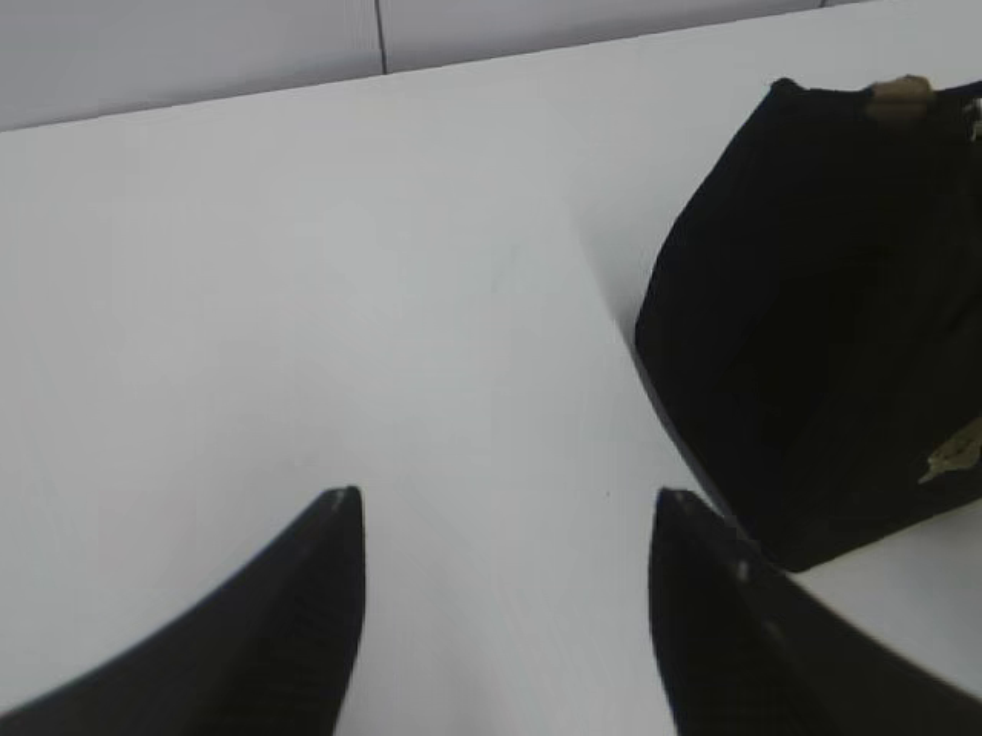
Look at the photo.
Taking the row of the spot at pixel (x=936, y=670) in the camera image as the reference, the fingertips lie above it.
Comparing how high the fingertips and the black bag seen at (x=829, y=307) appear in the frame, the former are lower.
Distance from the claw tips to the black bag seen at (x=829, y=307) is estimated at 177 mm.
